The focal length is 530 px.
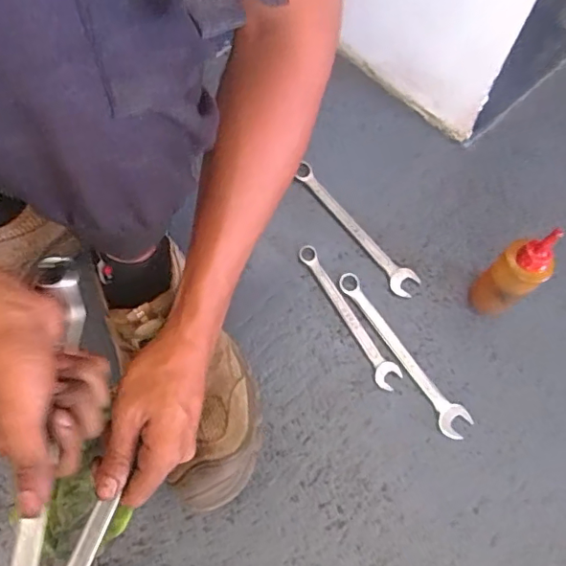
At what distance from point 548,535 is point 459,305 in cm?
22.7

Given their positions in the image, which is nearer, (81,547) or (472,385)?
(81,547)

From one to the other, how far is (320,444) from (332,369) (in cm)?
7.6

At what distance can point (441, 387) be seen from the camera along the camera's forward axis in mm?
551

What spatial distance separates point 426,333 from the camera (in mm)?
570

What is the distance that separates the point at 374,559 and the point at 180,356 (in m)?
0.26

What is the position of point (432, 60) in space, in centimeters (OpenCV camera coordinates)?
(17.0, -25.3, 59.7)

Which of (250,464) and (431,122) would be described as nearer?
(250,464)

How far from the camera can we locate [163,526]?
494 mm

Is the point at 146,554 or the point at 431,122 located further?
the point at 431,122

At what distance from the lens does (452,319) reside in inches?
22.70

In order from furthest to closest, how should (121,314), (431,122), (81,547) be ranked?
(431,122)
(121,314)
(81,547)

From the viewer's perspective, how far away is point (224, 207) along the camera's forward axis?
398 mm

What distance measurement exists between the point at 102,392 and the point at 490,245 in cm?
43.6

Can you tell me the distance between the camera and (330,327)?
0.57 metres

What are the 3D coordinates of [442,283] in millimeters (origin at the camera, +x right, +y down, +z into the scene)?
(176, 0, 589)

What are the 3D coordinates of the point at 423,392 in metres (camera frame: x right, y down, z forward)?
(0.142, 0.108, 0.543)

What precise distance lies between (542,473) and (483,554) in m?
0.10

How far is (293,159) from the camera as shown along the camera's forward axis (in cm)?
39.2

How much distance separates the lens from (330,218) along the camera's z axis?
24.40 inches

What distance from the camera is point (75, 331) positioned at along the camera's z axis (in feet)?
1.35

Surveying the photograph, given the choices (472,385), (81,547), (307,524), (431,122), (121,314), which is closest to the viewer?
(81,547)

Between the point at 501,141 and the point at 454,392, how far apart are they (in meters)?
0.33
